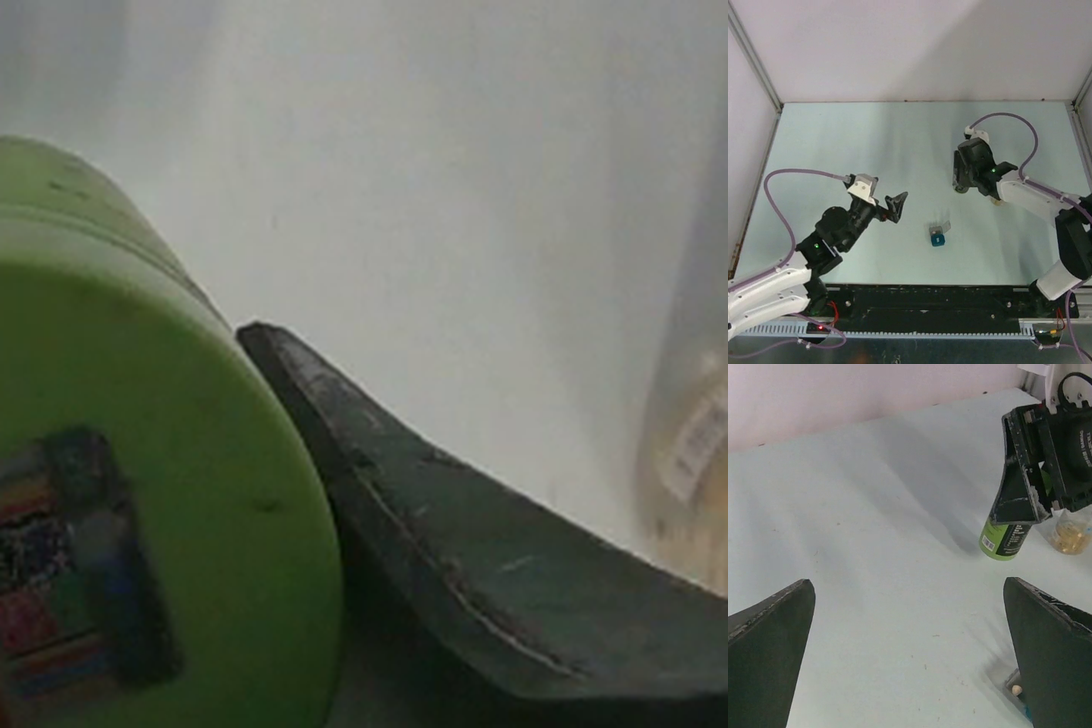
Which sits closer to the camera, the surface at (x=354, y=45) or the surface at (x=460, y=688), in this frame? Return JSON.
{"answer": "surface at (x=460, y=688)"}
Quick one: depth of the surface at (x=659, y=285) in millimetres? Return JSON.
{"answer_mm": 240}
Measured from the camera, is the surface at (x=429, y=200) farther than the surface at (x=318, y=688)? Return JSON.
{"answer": true}
